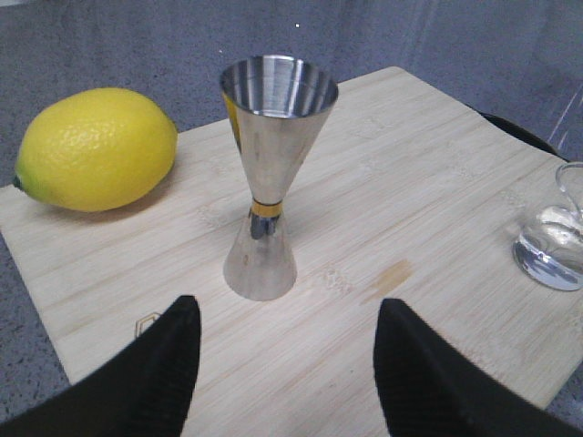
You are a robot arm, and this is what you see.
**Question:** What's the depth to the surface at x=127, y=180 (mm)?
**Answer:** 247 mm

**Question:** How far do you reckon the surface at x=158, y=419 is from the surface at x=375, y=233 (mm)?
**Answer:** 223 mm

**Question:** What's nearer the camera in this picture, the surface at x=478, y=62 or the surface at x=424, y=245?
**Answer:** the surface at x=424, y=245

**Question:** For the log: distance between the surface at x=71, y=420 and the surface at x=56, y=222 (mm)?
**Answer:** 227 mm

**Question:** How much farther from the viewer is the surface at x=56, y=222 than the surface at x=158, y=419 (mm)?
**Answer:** 185 mm

